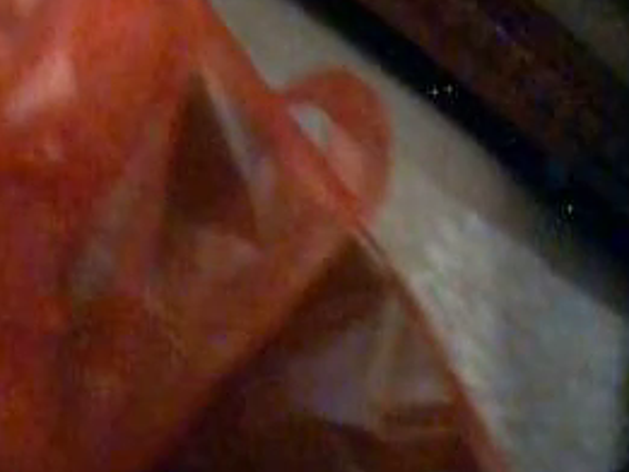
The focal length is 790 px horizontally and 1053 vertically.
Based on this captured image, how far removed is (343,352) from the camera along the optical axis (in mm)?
242

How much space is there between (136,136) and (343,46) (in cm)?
70.2

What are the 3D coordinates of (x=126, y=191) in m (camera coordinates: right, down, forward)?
(-0.049, -0.009, 0.202)

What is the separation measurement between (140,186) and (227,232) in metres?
0.03

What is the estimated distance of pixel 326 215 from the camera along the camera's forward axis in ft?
0.79

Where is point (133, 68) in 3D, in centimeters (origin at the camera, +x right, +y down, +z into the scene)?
(-4.6, -3.2, 19.6)

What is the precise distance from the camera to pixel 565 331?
93.9 cm

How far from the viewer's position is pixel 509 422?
79.3cm

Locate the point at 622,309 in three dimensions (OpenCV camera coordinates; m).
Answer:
(0.372, 0.071, 1.058)

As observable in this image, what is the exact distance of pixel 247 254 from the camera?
229 millimetres

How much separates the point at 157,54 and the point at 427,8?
613 mm

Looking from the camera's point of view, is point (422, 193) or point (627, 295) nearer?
point (422, 193)

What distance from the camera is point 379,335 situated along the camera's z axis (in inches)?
9.63

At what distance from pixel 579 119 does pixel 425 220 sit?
183mm

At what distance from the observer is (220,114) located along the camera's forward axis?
0.22 meters

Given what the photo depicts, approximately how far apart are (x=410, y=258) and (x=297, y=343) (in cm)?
56.6

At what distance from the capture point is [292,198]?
23.6cm

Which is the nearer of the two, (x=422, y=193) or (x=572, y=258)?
(x=422, y=193)

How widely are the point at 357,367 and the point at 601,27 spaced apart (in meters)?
0.68

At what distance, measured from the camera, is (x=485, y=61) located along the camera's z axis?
32.67 inches
